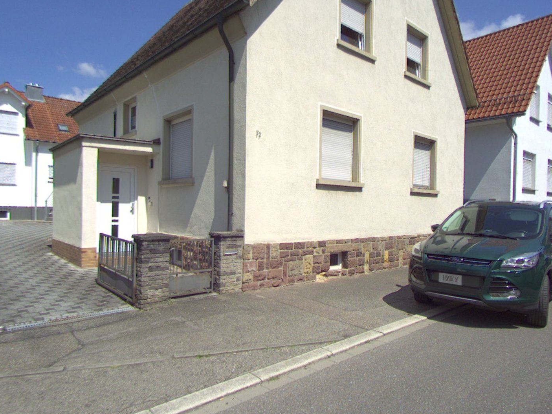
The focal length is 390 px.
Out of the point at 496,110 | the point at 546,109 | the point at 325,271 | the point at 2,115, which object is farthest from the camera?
the point at 2,115

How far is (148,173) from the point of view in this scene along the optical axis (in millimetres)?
9362

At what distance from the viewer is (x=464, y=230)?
6.28 m

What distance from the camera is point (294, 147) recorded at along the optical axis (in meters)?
7.25

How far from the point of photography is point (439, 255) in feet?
18.4

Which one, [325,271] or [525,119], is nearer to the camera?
[325,271]

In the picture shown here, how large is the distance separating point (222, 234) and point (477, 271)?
11.9 feet

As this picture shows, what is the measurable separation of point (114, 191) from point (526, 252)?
26.3 ft

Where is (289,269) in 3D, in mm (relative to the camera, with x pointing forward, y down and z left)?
(7157, 1101, -247)

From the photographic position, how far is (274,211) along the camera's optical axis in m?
6.92

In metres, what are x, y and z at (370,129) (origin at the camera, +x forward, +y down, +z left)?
(8.82, -1.66, -2.11)

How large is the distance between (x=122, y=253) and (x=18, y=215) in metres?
20.7

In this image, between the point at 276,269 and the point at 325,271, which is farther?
the point at 325,271

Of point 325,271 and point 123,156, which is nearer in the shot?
point 325,271

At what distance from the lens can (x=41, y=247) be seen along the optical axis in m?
10.7

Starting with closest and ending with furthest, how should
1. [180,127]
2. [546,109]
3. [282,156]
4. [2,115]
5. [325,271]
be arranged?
[282,156] < [325,271] < [180,127] < [546,109] < [2,115]

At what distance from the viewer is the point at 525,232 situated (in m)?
5.88

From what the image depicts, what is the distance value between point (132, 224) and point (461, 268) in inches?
280

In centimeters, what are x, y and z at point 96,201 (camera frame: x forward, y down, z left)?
(865, -12, 405)

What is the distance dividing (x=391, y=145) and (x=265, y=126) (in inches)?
157

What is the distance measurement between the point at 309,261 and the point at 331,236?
835 mm

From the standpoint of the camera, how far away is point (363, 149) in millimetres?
8707

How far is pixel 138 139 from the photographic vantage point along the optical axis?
9.85 meters
